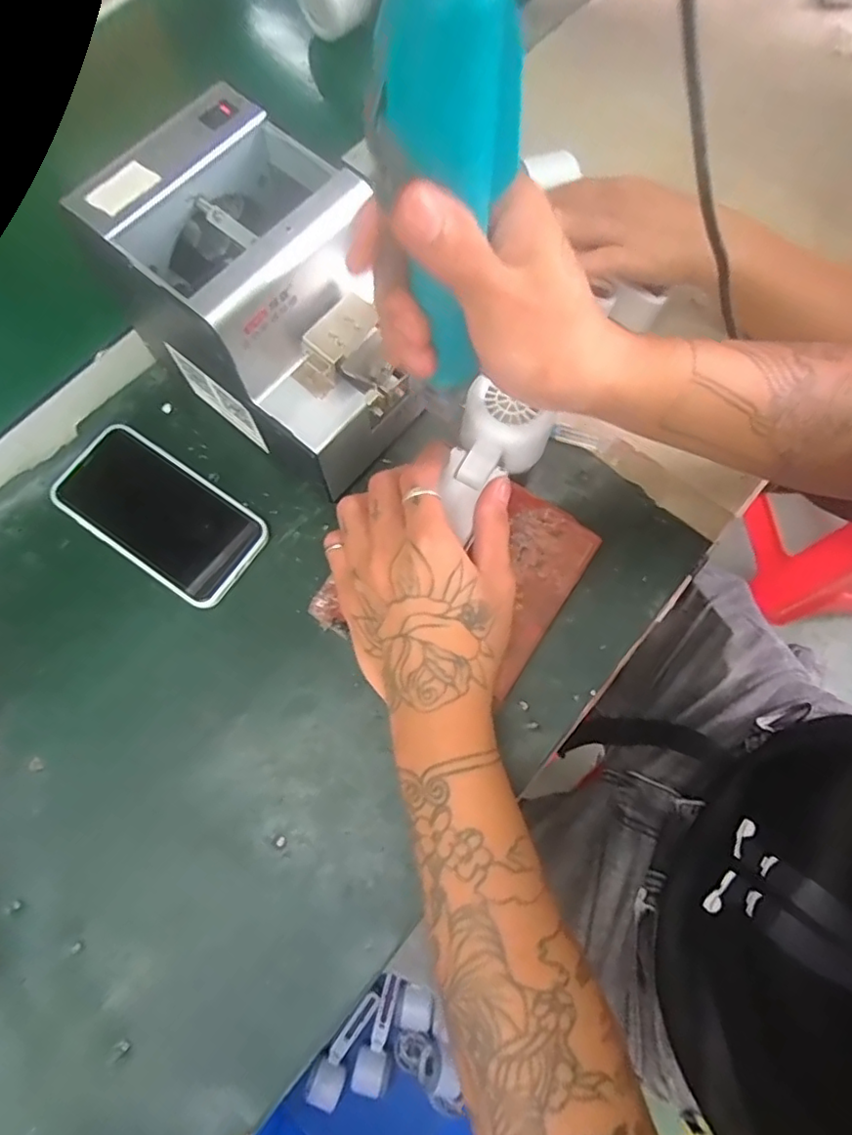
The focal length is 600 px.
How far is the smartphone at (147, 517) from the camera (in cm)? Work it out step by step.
Edges: (80, 453), (245, 571)
Physical size across the view ~ 14.2 cm
Size in pixels = sqrt((245 - 80)**2 + (571 - 453)**2) = 203 px
Depth = focal length * physical size / size in pixels = 600 * 14.2 / 203 = 42.0 cm
